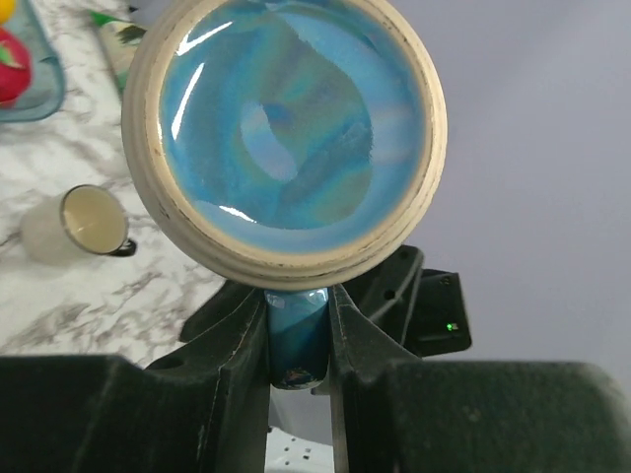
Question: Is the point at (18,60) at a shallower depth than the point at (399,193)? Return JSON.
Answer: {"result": false}

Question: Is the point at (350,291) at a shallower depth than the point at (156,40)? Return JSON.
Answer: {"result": false}

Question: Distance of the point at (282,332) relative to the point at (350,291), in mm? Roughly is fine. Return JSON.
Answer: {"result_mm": 181}

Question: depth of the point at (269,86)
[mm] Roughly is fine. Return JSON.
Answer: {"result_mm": 90}

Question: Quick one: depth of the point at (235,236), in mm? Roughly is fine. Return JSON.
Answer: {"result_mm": 85}

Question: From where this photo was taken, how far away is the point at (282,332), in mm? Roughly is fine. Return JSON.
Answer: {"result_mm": 94}

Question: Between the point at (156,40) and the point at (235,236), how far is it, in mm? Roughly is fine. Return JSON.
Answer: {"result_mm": 46}

